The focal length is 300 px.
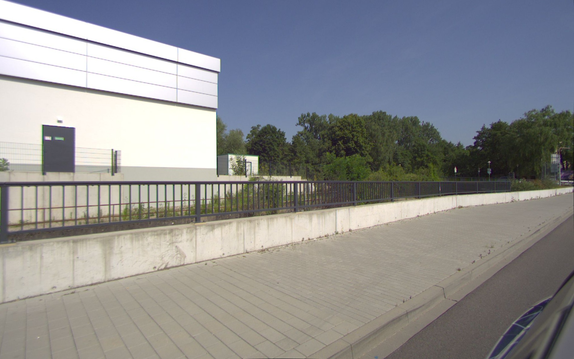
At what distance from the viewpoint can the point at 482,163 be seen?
72752 millimetres

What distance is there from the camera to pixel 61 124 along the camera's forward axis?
532 inches

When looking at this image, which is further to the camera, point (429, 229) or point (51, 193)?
point (51, 193)

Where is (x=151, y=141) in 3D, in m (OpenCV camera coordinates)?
(-7.06, -1.79, 15.87)

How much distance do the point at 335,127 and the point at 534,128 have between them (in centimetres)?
4080

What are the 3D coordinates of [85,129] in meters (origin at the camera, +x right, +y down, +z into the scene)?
(-9.39, -2.12, 14.09)

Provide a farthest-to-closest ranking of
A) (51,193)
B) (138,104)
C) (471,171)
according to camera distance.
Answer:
(471,171)
(138,104)
(51,193)

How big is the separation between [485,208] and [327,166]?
11.5 m

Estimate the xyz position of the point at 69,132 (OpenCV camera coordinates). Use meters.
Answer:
(-9.87, -1.91, 13.70)

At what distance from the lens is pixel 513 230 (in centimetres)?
787

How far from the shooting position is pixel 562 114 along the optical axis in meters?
59.6

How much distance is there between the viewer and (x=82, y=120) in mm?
14031

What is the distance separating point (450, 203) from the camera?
45.9 ft

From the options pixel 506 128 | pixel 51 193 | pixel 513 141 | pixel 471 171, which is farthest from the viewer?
pixel 471 171

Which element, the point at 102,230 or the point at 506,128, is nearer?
the point at 102,230

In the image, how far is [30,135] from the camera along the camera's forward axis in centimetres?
1289

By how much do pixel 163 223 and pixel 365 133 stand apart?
69102 millimetres

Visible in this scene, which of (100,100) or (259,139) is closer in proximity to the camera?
(100,100)

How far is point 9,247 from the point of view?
8639mm

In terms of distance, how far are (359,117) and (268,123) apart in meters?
25.1

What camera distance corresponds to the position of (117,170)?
48.4 ft

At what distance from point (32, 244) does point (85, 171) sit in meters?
5.76

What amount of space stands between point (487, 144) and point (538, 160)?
12.2 meters
